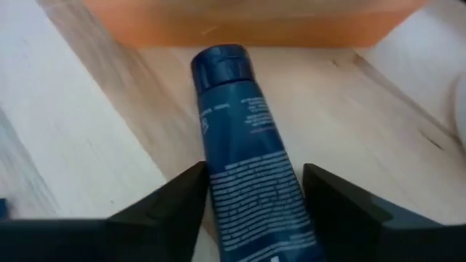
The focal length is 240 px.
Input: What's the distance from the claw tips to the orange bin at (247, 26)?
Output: Distance is 0.076 m.
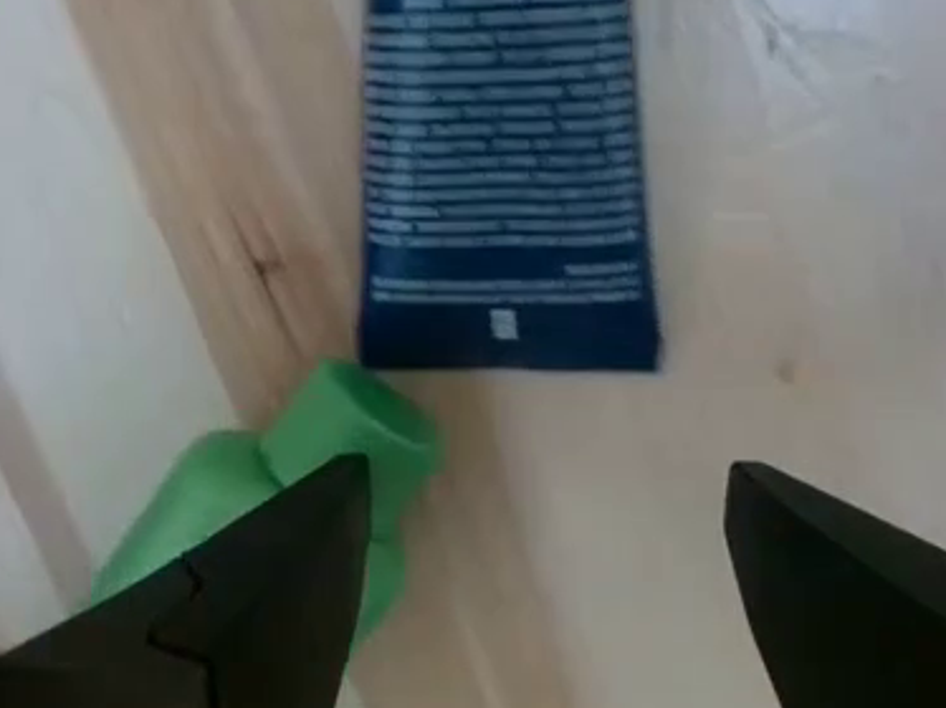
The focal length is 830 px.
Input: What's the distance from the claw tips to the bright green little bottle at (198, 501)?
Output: Distance is 0.049 m.
